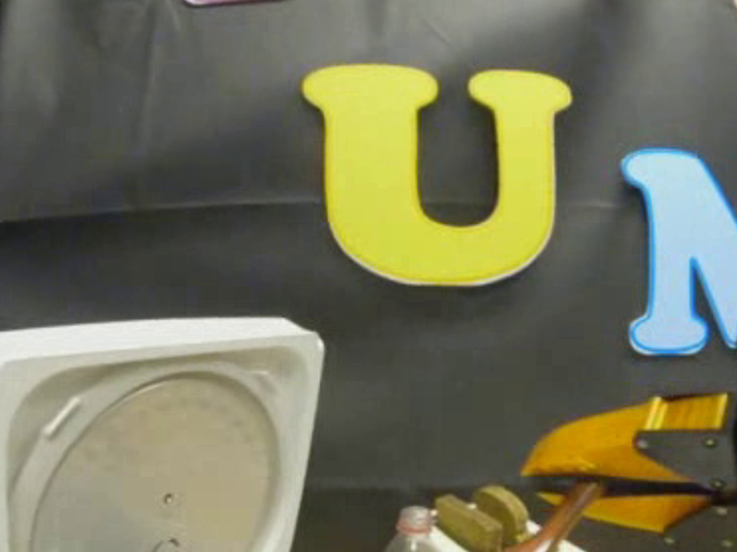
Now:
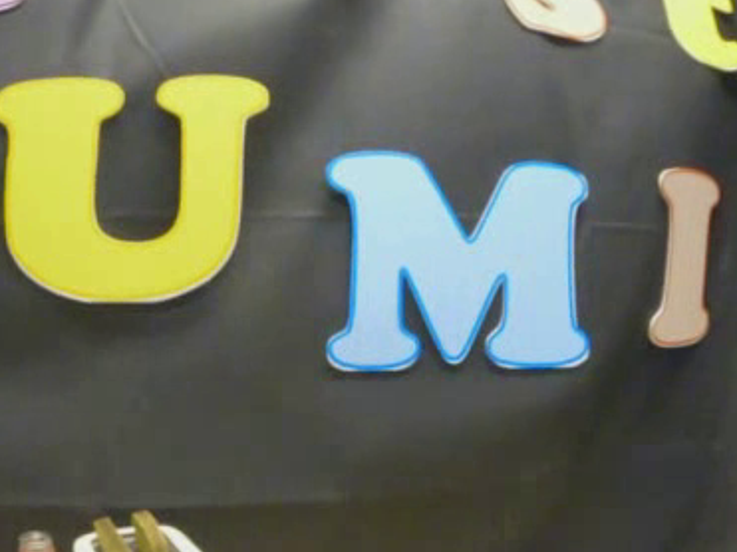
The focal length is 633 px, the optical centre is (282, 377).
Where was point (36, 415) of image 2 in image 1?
[360, 397]
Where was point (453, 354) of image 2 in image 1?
[734, 340]
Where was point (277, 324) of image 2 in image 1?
[583, 309]
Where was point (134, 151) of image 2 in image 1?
[450, 140]
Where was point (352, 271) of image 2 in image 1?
[650, 260]
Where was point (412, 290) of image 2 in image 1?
[700, 279]
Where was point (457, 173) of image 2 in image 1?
[730, 171]
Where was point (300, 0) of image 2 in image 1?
[572, 4]
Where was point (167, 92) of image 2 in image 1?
[479, 85]
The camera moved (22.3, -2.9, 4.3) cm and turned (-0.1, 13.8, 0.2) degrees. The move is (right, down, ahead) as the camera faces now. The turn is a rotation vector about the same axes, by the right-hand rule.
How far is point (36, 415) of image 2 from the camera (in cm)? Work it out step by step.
In image 1: (360, 397)
Lens distortion: too large to triangulate
Depth by eye ≈ 78.0 cm
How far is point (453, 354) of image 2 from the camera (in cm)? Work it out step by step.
In image 1: (734, 340)
Lens distortion: too large to triangulate
Depth by eye ≈ 83.5 cm
